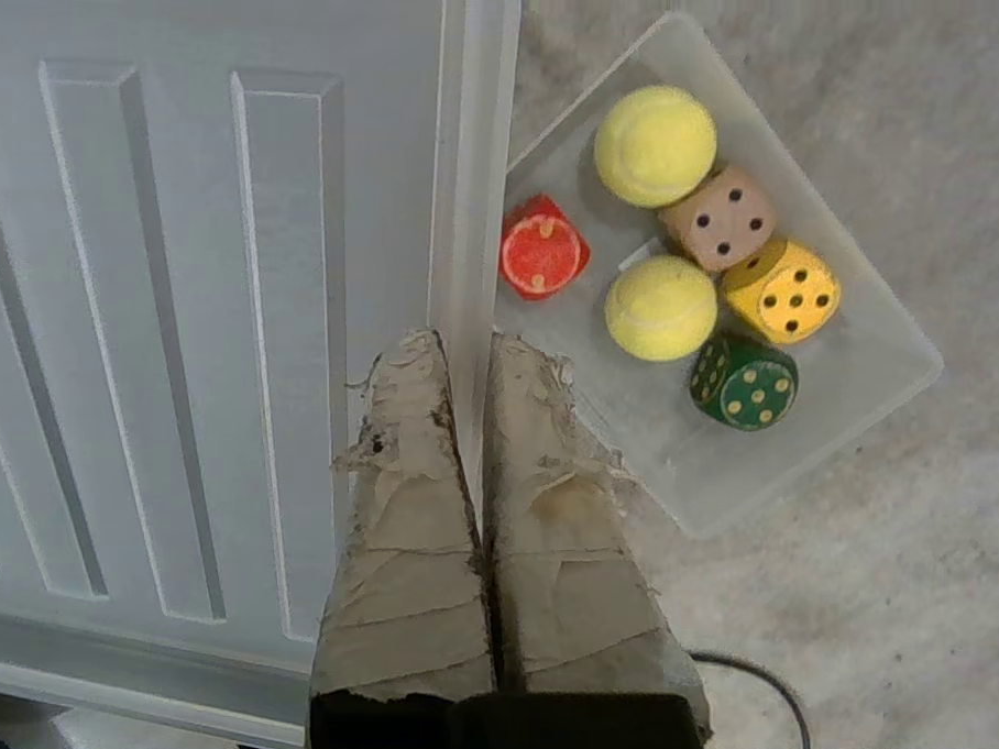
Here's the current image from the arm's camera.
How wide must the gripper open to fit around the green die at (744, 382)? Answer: About 0.064 meters.
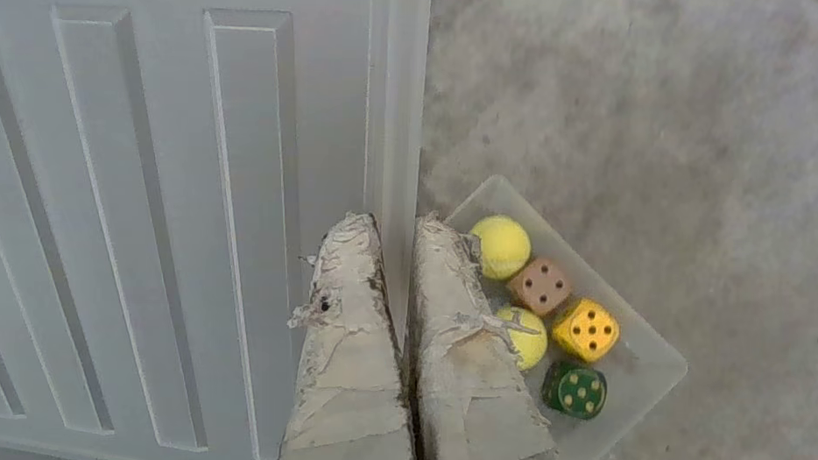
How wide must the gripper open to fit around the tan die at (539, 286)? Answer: About 0.052 meters.
